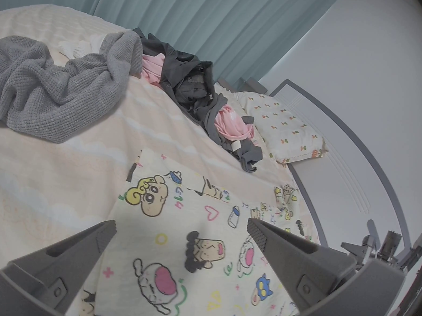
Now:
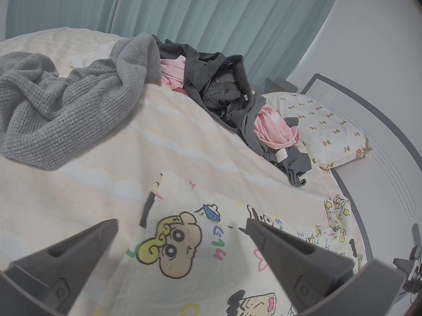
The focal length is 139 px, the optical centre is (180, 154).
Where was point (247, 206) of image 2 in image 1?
[203, 177]
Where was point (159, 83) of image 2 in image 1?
[139, 76]
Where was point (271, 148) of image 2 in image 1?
[227, 139]
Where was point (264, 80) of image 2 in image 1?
[237, 79]
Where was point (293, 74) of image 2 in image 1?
[266, 77]
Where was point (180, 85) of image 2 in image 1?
[157, 80]
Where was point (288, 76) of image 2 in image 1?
[260, 78]
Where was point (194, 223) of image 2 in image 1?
[163, 183]
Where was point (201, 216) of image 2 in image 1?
[168, 179]
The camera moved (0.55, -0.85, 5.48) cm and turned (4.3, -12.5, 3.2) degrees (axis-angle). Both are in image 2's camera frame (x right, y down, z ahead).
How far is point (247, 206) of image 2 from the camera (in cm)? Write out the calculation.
In image 1: (203, 177)
Lens distortion: too large to triangulate
Depth ≈ 13.8 cm
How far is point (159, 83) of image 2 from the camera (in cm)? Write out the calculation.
In image 1: (139, 76)
Lens distortion: too large to triangulate
Depth ≈ 28.7 cm
